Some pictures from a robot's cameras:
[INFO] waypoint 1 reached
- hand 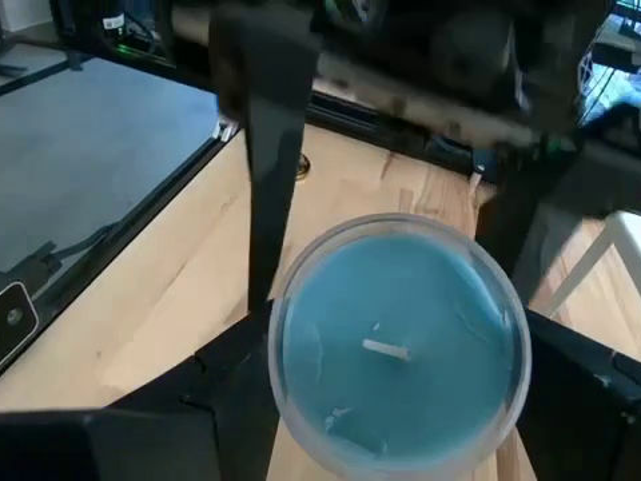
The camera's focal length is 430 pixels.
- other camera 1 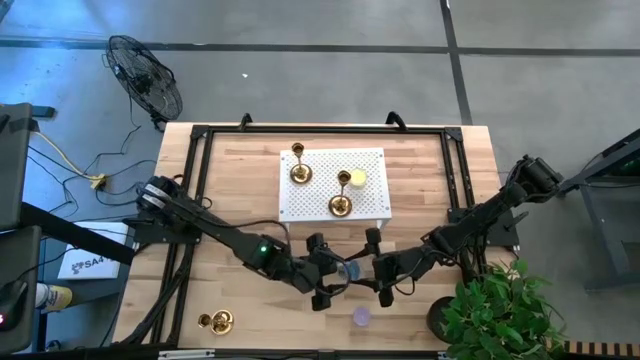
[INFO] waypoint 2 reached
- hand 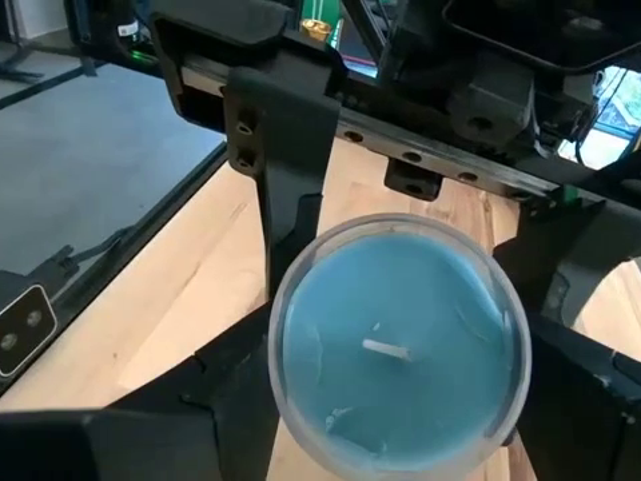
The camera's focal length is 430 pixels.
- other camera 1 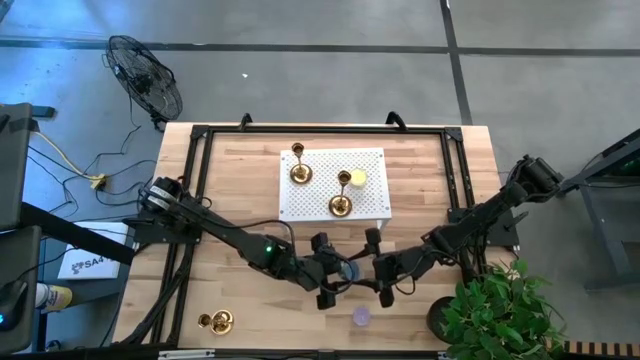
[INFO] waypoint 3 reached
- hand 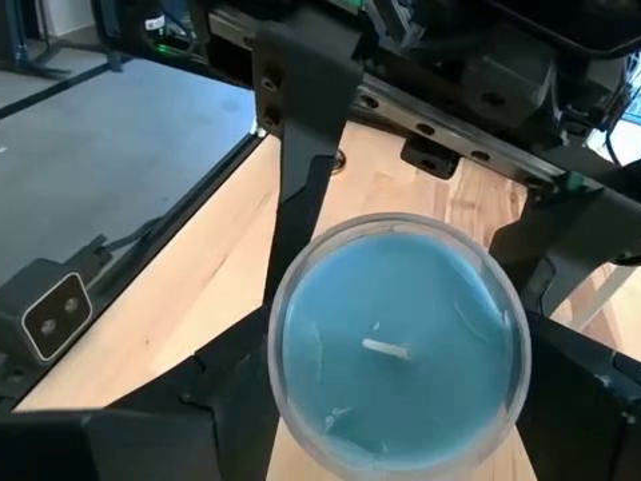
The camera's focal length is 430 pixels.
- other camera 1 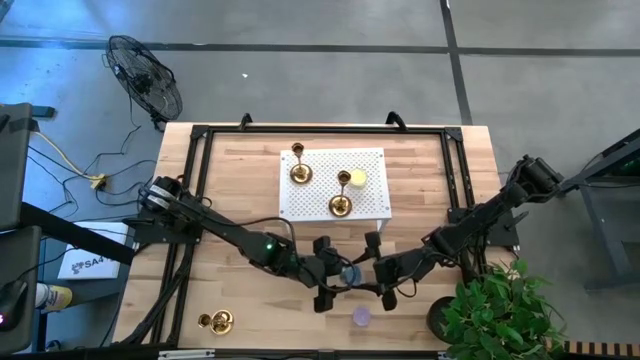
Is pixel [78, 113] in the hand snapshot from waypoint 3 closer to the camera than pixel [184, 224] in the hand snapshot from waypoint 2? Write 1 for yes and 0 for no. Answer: 0
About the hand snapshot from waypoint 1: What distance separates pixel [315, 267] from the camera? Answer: 8.7 centimeters.
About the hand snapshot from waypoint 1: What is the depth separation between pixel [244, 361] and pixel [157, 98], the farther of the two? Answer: 233.3 centimeters.
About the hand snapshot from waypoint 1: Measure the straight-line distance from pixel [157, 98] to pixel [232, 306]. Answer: 236.0 centimeters.
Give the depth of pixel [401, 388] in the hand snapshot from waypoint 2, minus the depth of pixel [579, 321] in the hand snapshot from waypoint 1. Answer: -32.6 centimeters.
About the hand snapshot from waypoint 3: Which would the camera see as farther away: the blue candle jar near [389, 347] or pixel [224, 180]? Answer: Pixel [224, 180].
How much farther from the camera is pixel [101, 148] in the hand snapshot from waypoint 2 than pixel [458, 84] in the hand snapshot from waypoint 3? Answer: 186.5 centimeters.
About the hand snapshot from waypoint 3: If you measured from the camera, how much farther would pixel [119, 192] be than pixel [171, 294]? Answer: 142.3 centimeters.
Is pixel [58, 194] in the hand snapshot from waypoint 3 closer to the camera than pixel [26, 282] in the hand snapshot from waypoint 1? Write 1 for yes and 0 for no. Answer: 0
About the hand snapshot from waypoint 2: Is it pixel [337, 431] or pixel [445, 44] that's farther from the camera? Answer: Pixel [445, 44].
